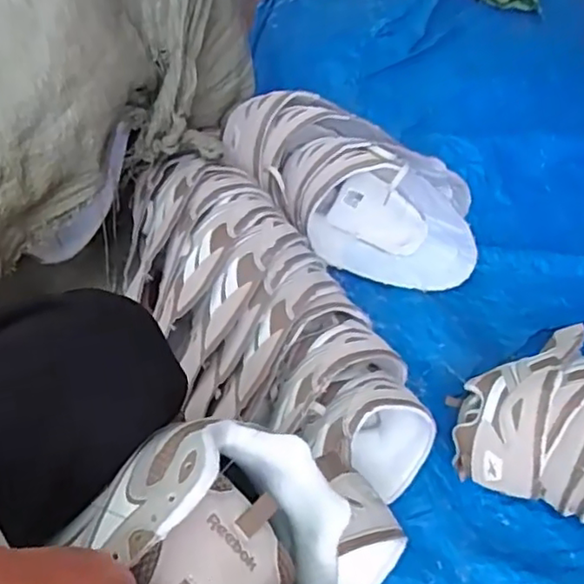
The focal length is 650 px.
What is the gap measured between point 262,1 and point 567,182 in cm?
65.6

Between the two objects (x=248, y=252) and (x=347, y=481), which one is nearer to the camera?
(x=347, y=481)

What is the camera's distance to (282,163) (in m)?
0.869

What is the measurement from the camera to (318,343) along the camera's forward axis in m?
0.684

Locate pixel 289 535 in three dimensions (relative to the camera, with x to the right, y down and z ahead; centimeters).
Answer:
(-0.1, 14.2, 37.5)

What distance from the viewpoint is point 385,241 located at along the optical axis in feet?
2.955

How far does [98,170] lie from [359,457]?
0.422m

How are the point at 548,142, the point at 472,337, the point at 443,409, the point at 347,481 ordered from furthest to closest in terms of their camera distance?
the point at 548,142
the point at 472,337
the point at 443,409
the point at 347,481

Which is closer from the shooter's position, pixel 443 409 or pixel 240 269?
pixel 240 269

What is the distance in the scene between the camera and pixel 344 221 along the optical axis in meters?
0.894

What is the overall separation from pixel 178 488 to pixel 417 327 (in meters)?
0.587

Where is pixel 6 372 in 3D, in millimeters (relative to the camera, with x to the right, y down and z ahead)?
(-143, 40, 320)

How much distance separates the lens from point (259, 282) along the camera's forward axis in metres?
0.692

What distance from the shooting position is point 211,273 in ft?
2.310

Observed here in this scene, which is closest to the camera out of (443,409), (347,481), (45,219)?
(347,481)

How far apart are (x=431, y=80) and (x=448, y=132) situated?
146 millimetres

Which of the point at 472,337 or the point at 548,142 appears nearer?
the point at 472,337

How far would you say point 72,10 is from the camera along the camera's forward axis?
610mm

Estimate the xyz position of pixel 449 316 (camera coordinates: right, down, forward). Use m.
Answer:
(0.211, 0.033, 0.872)

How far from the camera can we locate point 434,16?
4.129 feet

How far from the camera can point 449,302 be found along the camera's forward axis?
88.4 centimetres

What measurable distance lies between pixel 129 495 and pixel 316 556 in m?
0.109

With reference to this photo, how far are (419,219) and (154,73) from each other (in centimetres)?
39.1
